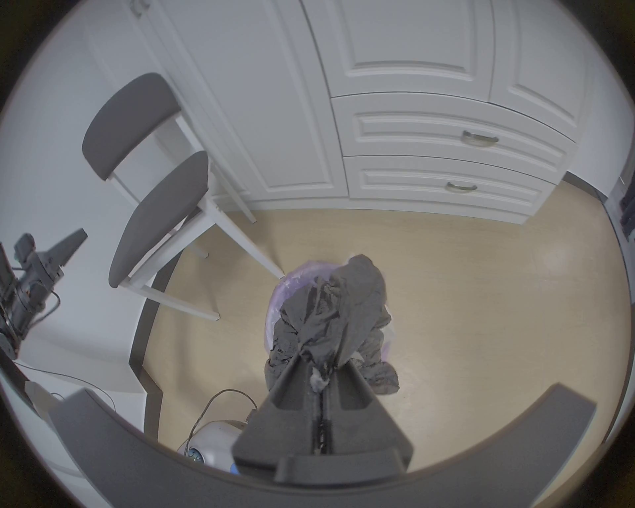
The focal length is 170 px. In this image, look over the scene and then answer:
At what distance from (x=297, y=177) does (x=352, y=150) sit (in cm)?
23.5

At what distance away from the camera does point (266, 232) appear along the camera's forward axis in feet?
2.563

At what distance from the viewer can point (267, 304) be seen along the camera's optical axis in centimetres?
60.7

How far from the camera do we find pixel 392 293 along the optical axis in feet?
1.686

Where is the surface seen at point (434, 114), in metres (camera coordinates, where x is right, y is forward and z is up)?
(0.287, 0.295, 0.343)

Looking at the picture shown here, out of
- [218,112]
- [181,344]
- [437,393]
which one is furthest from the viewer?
[181,344]

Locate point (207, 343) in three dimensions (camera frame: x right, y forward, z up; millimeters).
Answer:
(-452, 584, -366)

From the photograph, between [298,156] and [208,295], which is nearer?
[298,156]

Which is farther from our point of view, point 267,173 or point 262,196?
point 262,196

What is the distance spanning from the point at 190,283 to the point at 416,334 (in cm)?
102.5

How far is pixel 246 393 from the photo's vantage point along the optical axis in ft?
1.514

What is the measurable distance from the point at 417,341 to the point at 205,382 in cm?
78.2

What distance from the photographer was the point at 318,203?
2.404 feet

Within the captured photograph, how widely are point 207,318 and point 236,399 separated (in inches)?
12.76

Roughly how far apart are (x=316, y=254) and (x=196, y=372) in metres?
0.712

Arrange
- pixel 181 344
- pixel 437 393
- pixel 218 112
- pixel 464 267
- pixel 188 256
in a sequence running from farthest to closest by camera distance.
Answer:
pixel 188 256 → pixel 181 344 → pixel 464 267 → pixel 218 112 → pixel 437 393

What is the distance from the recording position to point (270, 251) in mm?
724

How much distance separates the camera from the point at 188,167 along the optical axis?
0.389 meters

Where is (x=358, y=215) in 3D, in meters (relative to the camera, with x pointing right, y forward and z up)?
(0.173, 0.694, 0.165)

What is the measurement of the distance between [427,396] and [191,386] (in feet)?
2.856

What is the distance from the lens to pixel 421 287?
49.5 cm

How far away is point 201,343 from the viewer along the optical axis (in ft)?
1.939

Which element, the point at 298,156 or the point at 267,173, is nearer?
the point at 298,156
